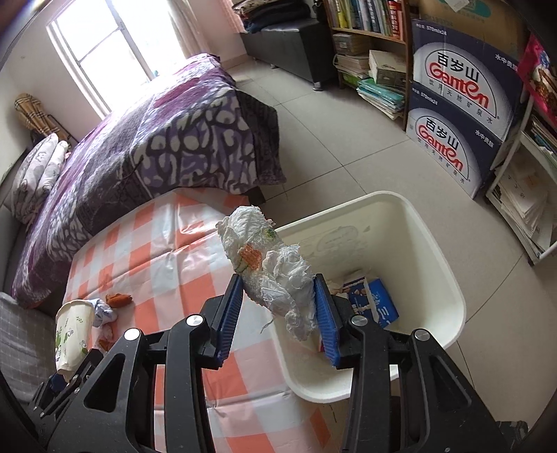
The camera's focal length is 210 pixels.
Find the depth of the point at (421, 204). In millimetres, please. Roughly 520 millimetres from the viewpoint.
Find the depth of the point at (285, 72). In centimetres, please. Roughly 126.9 centimetres.
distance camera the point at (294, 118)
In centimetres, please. It's 88.1 centimetres away.
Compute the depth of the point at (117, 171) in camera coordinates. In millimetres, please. 397 millimetres from the camera.
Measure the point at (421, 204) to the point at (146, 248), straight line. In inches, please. Looks like 27.0 inches.
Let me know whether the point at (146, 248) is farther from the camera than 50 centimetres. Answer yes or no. No.
